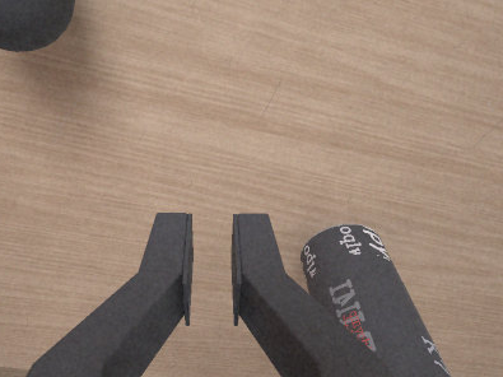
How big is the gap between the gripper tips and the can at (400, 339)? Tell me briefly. The gap is 11.1 cm.
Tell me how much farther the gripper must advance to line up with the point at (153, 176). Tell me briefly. I'd say 8.3 cm.
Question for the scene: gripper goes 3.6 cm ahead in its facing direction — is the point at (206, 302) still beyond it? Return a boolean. true
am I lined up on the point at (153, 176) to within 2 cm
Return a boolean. false
